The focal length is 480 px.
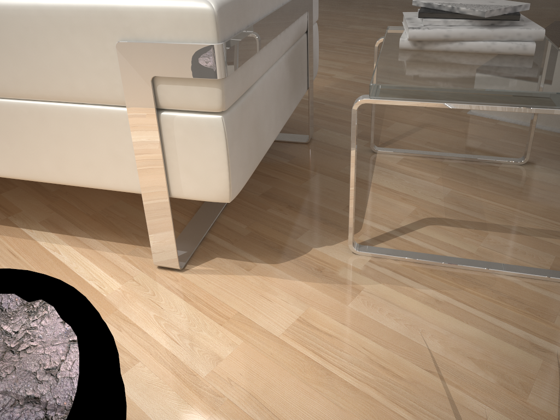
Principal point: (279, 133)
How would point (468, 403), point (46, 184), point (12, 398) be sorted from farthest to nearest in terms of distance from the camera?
point (46, 184), point (468, 403), point (12, 398)

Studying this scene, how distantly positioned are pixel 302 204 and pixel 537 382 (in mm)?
649

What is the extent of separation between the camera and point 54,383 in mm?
416

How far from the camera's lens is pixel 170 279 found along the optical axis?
3.33ft

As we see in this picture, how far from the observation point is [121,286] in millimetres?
1003

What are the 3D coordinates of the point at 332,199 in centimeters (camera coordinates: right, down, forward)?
(14, 18, 129)

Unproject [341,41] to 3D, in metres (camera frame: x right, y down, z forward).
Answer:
(0.38, -0.56, 2.95)

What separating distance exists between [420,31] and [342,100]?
91 cm

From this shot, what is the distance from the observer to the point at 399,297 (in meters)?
0.95

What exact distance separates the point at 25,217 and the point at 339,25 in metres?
2.60

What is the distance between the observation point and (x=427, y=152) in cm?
150

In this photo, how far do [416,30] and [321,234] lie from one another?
52cm

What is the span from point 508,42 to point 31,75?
1.00 meters

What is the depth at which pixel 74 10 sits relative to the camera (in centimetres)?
85

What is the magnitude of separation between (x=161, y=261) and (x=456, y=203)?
2.47 feet

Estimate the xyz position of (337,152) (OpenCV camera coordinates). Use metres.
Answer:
(0.18, 0.06, 1.54)

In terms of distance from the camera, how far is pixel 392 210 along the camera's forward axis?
123 cm

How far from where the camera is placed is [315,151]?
1561 mm

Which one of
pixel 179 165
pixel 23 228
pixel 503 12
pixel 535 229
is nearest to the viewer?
pixel 179 165

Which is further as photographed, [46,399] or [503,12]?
[503,12]

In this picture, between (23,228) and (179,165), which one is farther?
(23,228)

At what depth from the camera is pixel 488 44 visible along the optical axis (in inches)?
41.8
